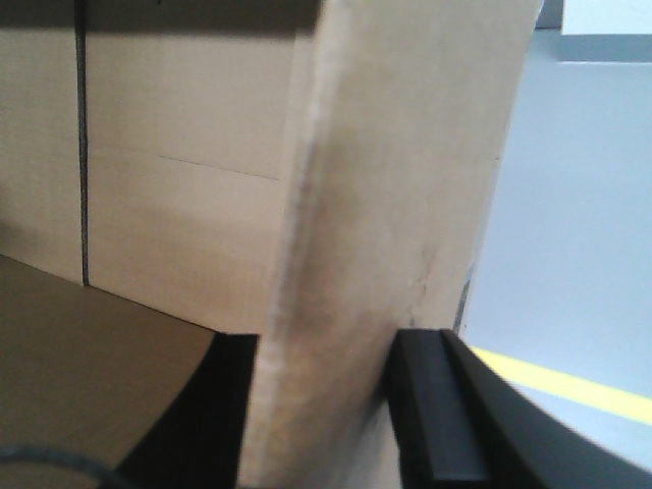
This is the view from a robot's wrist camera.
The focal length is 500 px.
> Pick the nearer of the spot at (64, 173) and the spot at (196, 474).
A) the spot at (196, 474)
B) the spot at (64, 173)
A
> From the camera, how far is the spot at (107, 101)?
A) 80.9 cm
B) 38.3 cm
B
> Compare the spot at (386, 342) with the spot at (221, 218): which one is closer to the camera?
A) the spot at (386, 342)
B) the spot at (221, 218)
A
> In this picture, how far from the camera is the spot at (455, 236)?
A) 55.6 cm
B) 105.3 cm
C) 15.5 cm
D) 29.4 cm
C
> Can you tell how far the spot at (445, 346) is from the camera?
A) 9.9 cm
B) 4.9 cm
A
